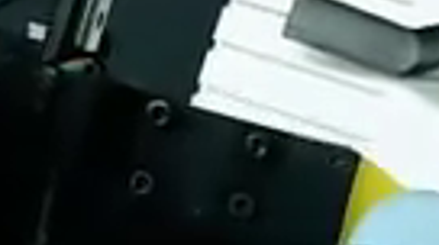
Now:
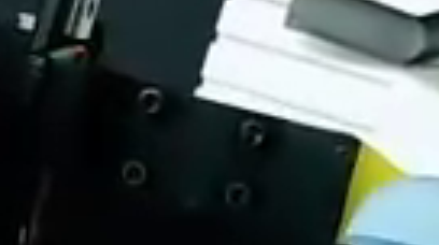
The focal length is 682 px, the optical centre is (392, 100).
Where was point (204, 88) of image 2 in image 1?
[204, 96]
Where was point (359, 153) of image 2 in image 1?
[359, 166]
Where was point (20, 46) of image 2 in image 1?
[32, 57]
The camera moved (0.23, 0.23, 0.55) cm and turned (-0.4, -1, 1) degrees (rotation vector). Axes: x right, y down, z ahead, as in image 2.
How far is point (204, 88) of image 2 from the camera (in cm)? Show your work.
Same point in image 1: (204, 96)
Lens distortion: too large to triangulate
Estimated depth ≈ 28.4 cm
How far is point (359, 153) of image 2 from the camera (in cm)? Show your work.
Same point in image 1: (359, 166)
Lens distortion: small
With the camera's turn undone = (359, 166) rotated by (0.4, 1, -1) degrees = (372, 162)
Shift in x = 372 - 359 = 13 px
Pixels from centre = 372 - 392 = -20 px
Depth = (focal length * move right - pixels from centre * move ahead) / shift = (682 * 0.23 - (-20) * 0.55) / 13 = (156.86 - (-11)) / 13 = 167.86 / 13 = 12.9 cm
